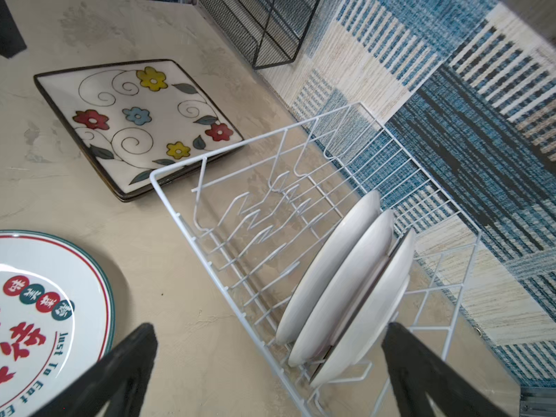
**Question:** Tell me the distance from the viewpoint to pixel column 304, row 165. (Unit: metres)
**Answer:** ~0.514 metres

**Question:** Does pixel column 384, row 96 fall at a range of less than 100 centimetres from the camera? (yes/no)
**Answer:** yes

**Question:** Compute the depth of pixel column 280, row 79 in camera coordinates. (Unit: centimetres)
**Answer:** ~60.2 centimetres

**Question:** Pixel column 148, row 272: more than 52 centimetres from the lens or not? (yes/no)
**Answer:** no

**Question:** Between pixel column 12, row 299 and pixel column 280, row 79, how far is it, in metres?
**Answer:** ~0.609 metres

